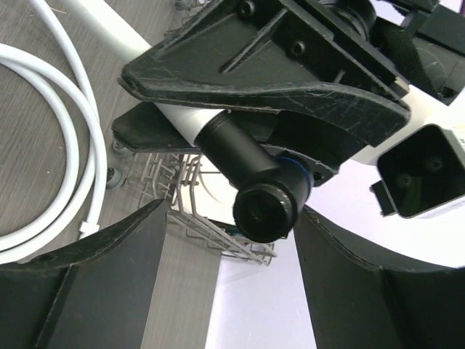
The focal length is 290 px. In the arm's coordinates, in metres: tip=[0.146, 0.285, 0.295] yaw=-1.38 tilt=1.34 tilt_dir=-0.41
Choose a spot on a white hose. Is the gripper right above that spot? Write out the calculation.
White hose: at (31, 238)
Going straight down, the gripper lands: left of the picture
Gap right in the picture ≈ 0.069 m
Gap up in the picture ≈ -0.046 m
Picture right, in the arm's axes = (cos(yaw), sin(yaw)) = (cos(-1.38), sin(-1.38)) = (0.190, -0.982)
Picture up, in the arm's axes = (-sin(yaw), cos(yaw)) = (0.982, 0.190)
Move = gap right × picture right + gap up × picture up = 0.069 × (0.190, -0.982) + (-0.046) × (0.982, 0.190) = (-0.032, -0.076) m
Target = tip + move = (0.146, 0.285) + (-0.032, -0.076) = (0.114, 0.209) m
Length of the move = √((-0.032)² + (-0.076)²) = 0.082 m
Lined up (within 0.02 m)? 0.082 ≥ 0.02, so no
